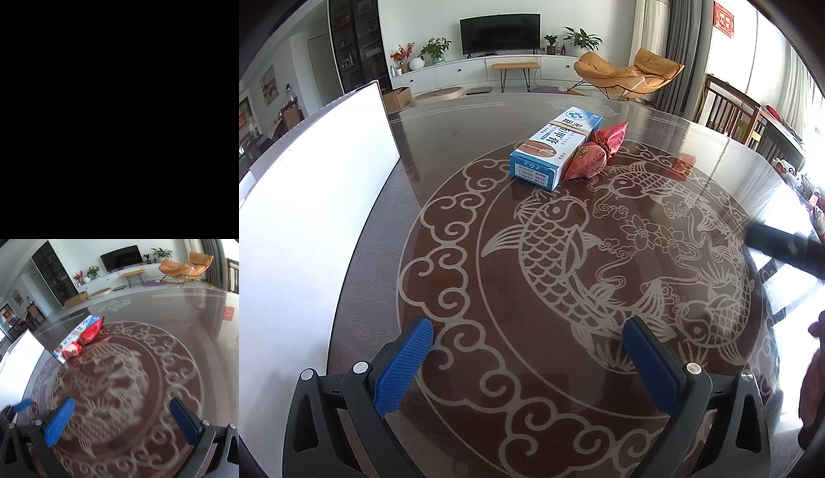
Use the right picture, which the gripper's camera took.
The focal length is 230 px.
- Estimate how far from the lens the red wrapped packet at pixel (597, 151) is. Answer in centimetres. Round it.
= 16
- Can you tell if the dark table at pixel (466, 155) is more than 10 centimeters away from the camera? Return a boolean.
= true
- camera to the spot at (616, 330) distance pls
Answer in centimetres. Round it.
= 11
- Which is nearer to us in this shot, the spot at (424, 115) or the spot at (709, 192)?
= spot at (709, 192)
- Can you tell how far the spot at (430, 324) is from the camera, in centimetres? Round it.
= 11
- Tell me the distance between the camera and the spot at (698, 196). Answer in centimetres. Round it.
= 18
- ok so the spot at (361, 280) and the spot at (453, 159), which one is further away from the camera in this shot
= spot at (453, 159)
- what is distance between the spot at (424, 115) and the dark table at pixel (466, 155)
Answer in centimetres. Round it.
= 19
